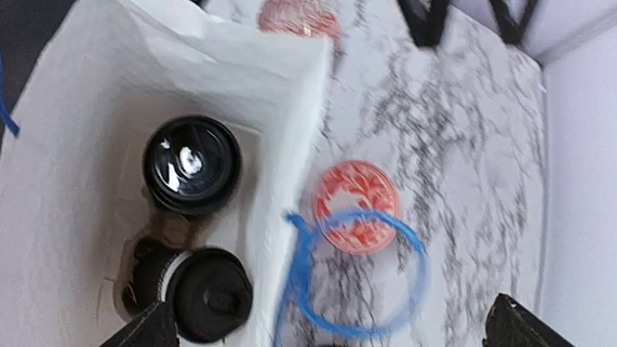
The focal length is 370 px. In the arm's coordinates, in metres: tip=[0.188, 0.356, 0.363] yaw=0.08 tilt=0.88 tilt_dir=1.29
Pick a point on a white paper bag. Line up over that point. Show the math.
White paper bag: pixel (108, 76)
Spot straight below the gripper: (226, 285)
Offset right in the picture: about -0.112 m
Offset up in the picture: about 0.148 m
Picture right, in the arm's axes = (cos(yaw), sin(yaw)) = (cos(0.08), sin(0.08)) = (0.997, 0.080)
Picture up, in the arm's axes = (-sin(yaw), cos(yaw)) = (-0.080, 0.997)
Move = offset right * picture right + offset up * picture up = -0.112 * (0.997, 0.080) + 0.148 * (-0.080, 0.997) = (-0.124, 0.139) m
Goal = tip + move = (0.188, 0.356) + (-0.124, 0.139) = (0.064, 0.495) m
Distance to move = sqrt((-0.124)^2 + 0.139^2) = 0.186 m
Lined up before moving (within 0.02 m)? 0.186 >= 0.02, so no
